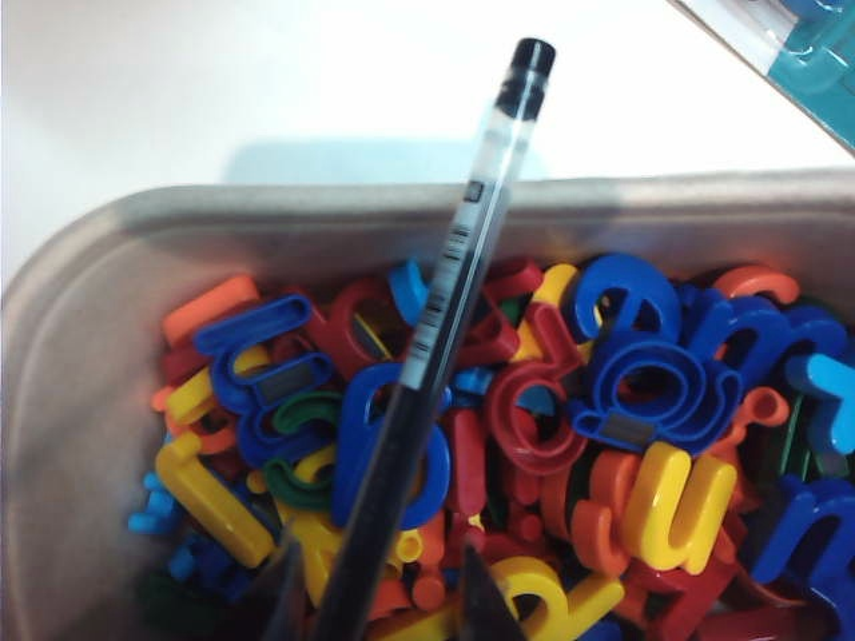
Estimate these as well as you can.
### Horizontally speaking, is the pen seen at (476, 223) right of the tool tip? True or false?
true

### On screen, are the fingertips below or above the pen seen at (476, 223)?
below

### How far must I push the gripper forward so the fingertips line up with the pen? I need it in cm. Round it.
3 centimeters

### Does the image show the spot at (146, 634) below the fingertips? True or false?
true

